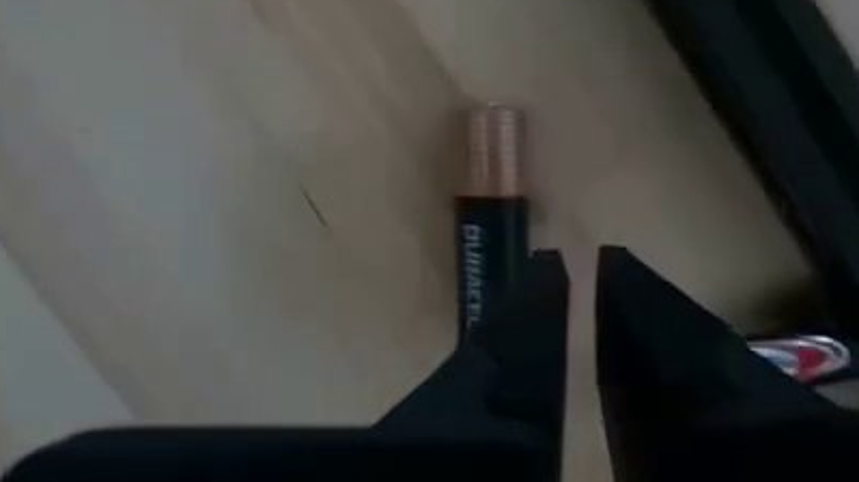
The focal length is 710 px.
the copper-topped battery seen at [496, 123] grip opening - 1.0 cm
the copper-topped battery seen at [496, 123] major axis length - 1.7 cm
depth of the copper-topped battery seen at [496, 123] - 13.1 cm
